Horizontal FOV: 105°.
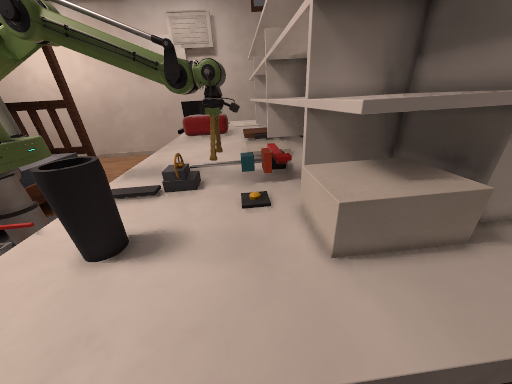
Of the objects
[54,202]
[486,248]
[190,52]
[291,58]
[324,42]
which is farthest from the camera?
[190,52]

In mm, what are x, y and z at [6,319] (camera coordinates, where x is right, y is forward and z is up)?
(-407, 324, -208)

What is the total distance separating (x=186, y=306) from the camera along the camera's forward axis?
328 mm

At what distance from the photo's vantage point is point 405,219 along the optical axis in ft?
1.245

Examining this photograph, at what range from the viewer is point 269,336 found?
0.280 metres

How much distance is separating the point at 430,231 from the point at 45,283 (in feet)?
2.517

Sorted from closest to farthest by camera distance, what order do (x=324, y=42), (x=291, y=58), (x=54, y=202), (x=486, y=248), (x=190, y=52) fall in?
(x=54, y=202)
(x=486, y=248)
(x=324, y=42)
(x=291, y=58)
(x=190, y=52)

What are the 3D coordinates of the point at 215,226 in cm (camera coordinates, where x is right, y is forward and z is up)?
(-10.8, 53.0, -9.2)

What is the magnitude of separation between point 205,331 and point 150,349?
74 millimetres

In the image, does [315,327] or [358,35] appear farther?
[358,35]

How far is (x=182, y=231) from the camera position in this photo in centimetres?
51.8

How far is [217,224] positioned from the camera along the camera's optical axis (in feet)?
1.766

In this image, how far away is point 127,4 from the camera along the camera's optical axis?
3564mm

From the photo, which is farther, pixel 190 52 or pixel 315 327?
pixel 190 52

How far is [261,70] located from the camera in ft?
5.757

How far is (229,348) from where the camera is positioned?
269 millimetres

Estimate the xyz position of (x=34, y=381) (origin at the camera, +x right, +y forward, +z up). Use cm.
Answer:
(-27.6, 24.8, -23.6)

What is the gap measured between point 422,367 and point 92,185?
22.87 inches

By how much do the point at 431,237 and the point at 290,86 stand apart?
1.243m

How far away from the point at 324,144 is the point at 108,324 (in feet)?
2.238

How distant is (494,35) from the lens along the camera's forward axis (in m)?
0.404

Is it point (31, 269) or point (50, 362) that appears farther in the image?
point (31, 269)

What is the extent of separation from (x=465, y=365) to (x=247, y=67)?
15.849 ft
